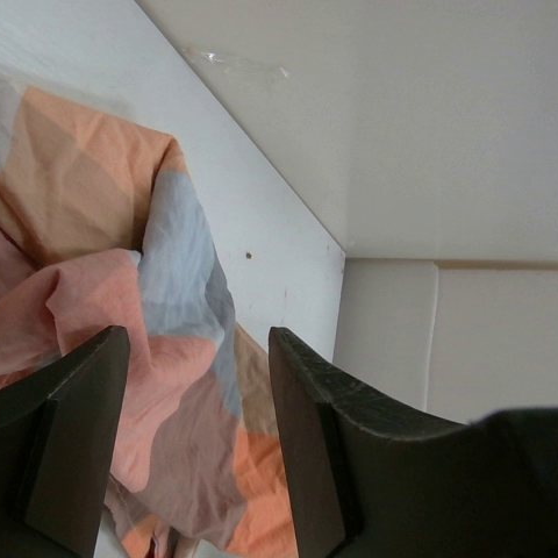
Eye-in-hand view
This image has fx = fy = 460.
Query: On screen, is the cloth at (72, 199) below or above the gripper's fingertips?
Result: above
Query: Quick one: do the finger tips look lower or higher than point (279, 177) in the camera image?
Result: lower
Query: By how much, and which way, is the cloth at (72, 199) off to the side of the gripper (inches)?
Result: left: 2.2 in
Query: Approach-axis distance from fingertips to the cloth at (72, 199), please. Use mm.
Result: 72 mm
